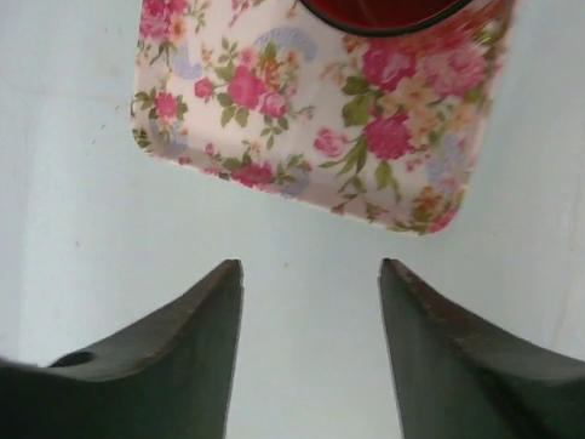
Report the depth value at the surface at (548, 177).
approximately 0.226 meters
Please report how much more distance separates the camera from the surface at (9, 330) than from the surface at (414, 410).
approximately 0.332 meters
Depth reading at the surface at (439, 264)?
approximately 0.256 meters
Can you estimate how far the surface at (548, 177) is from the surface at (351, 392)?
approximately 0.170 meters
Which of the surface at (351, 392) and the surface at (577, 35) is at the greater distance from the camera?
the surface at (351, 392)
Kindly provide the distance between the surface at (577, 35) and the surface at (206, 331).
approximately 0.214 meters
What's the camera depth reading for the surface at (206, 331)?
approximately 0.101 meters
